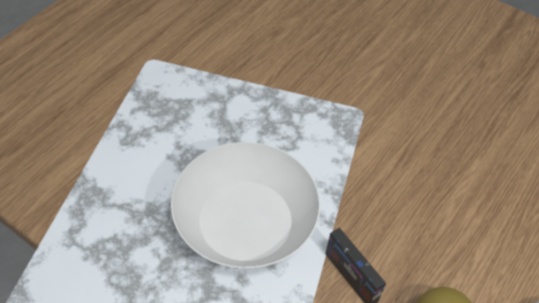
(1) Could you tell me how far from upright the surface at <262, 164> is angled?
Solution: Approx. 36°
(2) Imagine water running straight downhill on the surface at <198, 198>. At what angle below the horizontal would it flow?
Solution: Approx. 52°
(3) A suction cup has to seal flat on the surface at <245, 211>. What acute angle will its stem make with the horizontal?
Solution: Approx. 90°
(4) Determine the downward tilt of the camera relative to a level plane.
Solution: Approx. 52°
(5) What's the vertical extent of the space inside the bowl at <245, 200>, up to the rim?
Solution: Approx. 0.043 m
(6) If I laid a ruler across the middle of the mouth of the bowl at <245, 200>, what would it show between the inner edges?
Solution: Approx. 0.173 m
